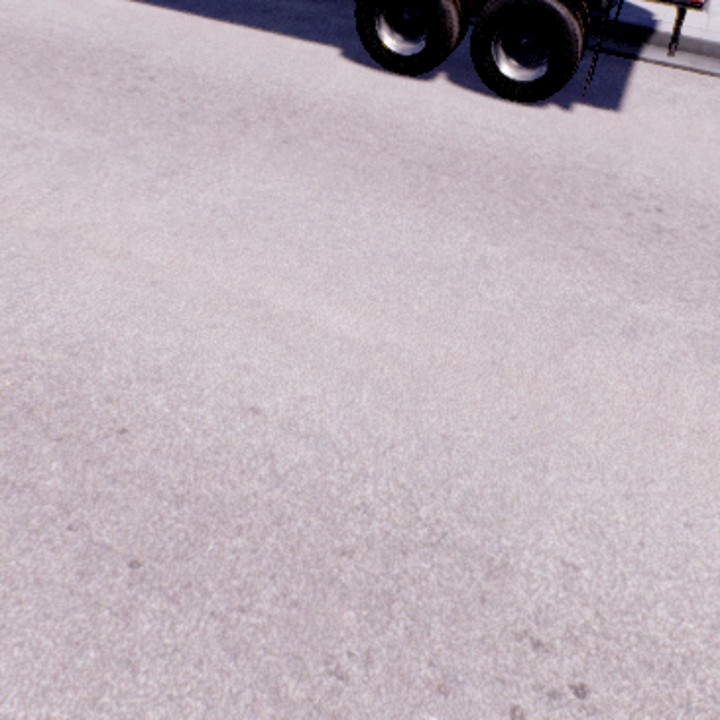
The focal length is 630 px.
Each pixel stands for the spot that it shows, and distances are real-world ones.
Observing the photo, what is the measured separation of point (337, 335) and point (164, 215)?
1781 mm

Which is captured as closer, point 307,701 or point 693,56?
point 307,701

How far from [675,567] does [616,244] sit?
8.20 feet

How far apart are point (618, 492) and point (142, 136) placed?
186 inches

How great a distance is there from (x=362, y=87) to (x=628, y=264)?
3414 mm

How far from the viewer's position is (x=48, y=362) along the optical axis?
3.78 m

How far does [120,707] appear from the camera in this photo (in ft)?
8.69

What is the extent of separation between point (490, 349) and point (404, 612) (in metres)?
1.65

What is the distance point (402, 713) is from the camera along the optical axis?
2.60 meters

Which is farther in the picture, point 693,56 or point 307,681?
point 693,56

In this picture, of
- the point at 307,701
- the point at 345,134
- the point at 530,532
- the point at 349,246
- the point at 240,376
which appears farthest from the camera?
the point at 345,134

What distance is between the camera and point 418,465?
3321mm

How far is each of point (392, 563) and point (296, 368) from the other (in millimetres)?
1271

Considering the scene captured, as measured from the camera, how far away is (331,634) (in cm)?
280

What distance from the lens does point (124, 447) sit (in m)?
3.40

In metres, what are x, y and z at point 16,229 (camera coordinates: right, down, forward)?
(-2.37, -0.94, 4.58)

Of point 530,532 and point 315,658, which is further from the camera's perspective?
point 530,532

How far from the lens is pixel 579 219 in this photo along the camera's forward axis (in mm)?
4772

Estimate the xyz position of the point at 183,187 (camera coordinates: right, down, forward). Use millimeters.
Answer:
(-1357, -1372, 4965)

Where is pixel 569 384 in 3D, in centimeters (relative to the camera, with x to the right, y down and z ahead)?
(125, 13, 367)

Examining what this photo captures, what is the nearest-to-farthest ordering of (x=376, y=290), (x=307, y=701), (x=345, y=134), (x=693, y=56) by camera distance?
(x=307, y=701) < (x=376, y=290) < (x=345, y=134) < (x=693, y=56)

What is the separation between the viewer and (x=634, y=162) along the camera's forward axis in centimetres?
538

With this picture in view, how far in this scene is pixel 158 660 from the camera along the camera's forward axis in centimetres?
275
